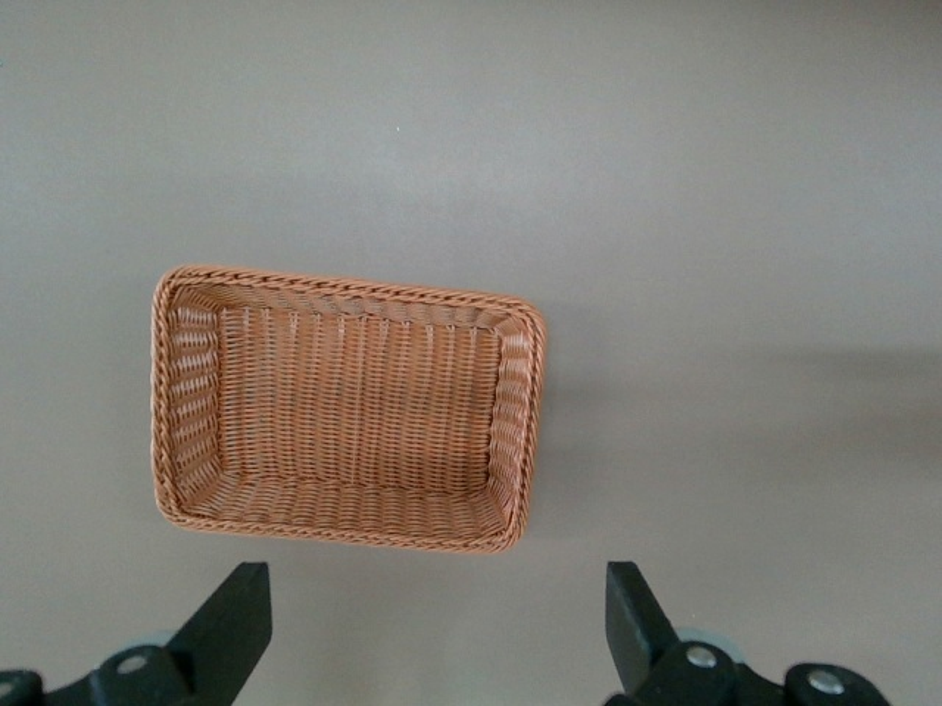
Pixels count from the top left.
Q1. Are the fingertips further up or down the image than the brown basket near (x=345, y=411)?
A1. Down

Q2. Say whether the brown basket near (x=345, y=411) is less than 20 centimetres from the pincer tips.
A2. No

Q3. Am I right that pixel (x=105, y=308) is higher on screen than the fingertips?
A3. Yes

